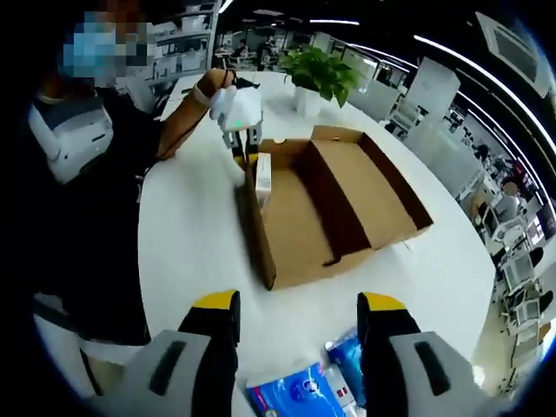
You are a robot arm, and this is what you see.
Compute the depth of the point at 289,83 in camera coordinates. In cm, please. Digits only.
116.8
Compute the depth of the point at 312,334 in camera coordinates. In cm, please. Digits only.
24.5
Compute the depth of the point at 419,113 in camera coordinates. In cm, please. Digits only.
235.6
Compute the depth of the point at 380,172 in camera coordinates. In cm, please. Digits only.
40.7
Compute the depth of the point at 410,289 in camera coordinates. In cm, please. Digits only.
32.3
